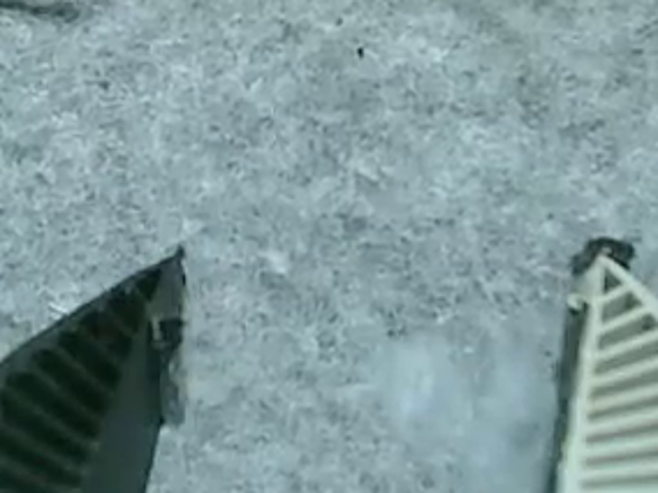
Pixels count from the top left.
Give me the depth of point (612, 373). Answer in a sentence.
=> The depth of point (612, 373) is 11.4 cm.
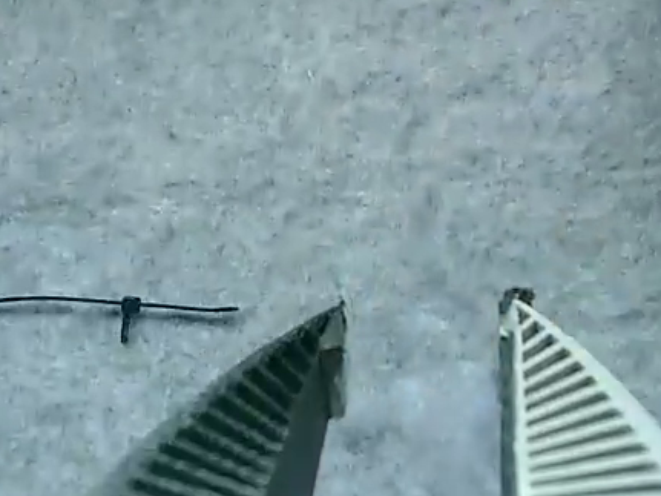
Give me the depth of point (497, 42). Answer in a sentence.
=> The depth of point (497, 42) is 21.7 cm.
